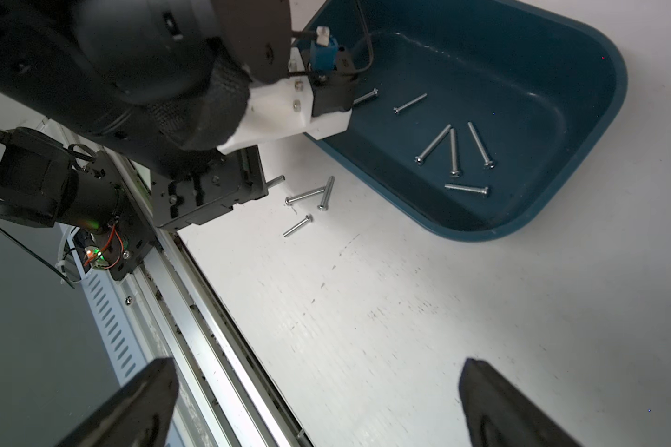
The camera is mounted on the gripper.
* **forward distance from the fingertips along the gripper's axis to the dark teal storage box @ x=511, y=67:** 23 cm
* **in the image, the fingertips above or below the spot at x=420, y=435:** above
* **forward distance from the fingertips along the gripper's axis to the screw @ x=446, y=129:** 22 cm
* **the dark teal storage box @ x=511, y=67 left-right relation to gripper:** right
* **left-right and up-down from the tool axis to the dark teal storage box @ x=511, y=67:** right: 17 cm, up: 6 cm
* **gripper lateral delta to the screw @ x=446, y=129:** right: 12 cm
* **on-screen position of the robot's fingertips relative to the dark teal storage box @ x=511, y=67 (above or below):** below
